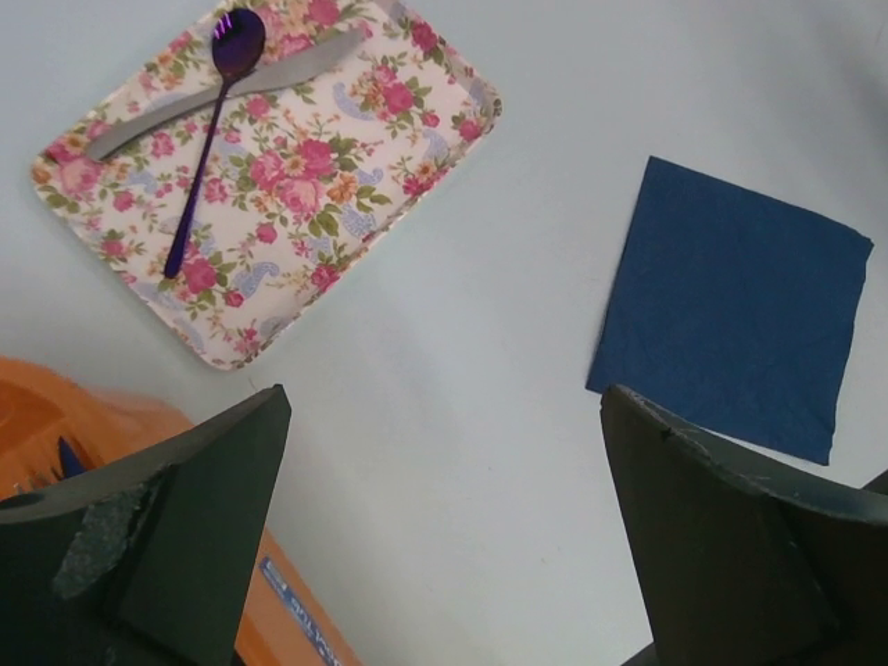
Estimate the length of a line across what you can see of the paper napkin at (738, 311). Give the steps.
Real size ≈ 20.4 cm
Edge pixels: (614, 276), (850, 344)
Size in pixels = √((850 - 614)² + (344 - 276)²) = 246 px
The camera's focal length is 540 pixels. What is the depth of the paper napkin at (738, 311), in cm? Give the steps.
Depth = focal length × real size / size in pixels = 540 × 20.4 / 246 = 44.8 cm
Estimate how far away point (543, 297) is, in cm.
42.0
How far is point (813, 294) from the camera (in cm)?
43.7
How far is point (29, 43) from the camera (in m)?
0.405
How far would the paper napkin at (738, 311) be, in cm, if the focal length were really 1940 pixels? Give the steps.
Depth = focal length × real size / size in pixels = 1940 × 20.4 / 246 = 160.9 cm
